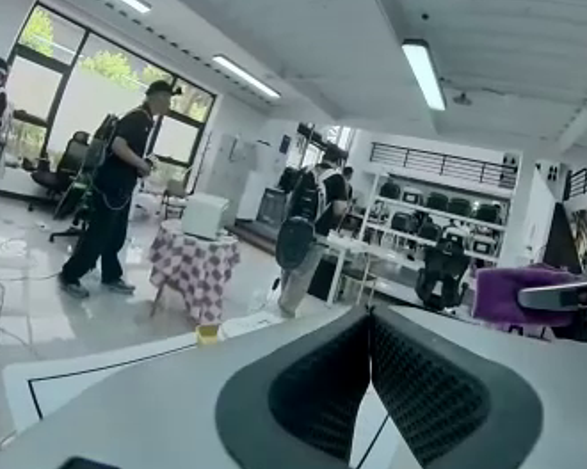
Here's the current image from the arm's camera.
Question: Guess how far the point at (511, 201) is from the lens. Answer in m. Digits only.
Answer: 3.39

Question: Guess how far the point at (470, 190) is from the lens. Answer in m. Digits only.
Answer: 3.66

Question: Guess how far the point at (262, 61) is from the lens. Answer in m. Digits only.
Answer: 3.44

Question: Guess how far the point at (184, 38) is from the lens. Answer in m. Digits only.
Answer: 3.82

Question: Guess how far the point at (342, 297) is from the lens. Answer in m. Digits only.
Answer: 3.82

